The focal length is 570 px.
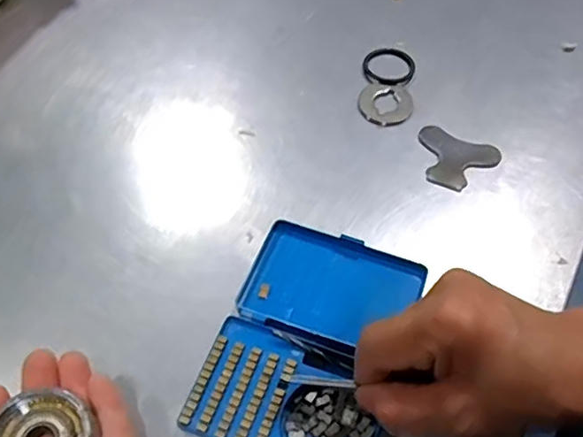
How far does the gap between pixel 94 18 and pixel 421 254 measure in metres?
0.347

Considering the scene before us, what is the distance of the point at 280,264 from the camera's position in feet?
1.190

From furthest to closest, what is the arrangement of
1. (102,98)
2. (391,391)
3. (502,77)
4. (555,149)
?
1. (102,98)
2. (502,77)
3. (555,149)
4. (391,391)

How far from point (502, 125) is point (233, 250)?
275 millimetres

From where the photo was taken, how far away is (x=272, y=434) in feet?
0.950

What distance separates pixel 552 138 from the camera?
43.6 centimetres

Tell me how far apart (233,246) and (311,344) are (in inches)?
10.26

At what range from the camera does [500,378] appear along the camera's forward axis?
0.217 meters

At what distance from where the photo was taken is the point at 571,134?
1.435ft

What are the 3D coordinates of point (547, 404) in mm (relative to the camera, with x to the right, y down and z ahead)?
(103, 75, 215)

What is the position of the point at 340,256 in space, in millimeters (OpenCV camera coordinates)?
(32, 26, 366)

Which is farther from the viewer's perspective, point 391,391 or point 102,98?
point 102,98

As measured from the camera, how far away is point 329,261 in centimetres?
36.6

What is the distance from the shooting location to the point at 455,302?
0.225 metres

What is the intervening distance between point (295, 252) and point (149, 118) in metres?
0.249

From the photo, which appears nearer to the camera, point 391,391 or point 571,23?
point 391,391

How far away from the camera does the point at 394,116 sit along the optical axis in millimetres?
442

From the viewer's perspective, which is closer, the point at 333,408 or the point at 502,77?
the point at 333,408

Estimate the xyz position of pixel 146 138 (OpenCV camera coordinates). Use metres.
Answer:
(-0.132, -0.071, 0.545)

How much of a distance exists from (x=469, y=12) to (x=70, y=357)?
0.426 m

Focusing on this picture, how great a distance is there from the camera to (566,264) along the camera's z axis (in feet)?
1.207

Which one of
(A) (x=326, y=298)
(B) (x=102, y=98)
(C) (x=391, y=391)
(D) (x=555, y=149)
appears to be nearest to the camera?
(C) (x=391, y=391)

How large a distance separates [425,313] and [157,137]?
0.385m
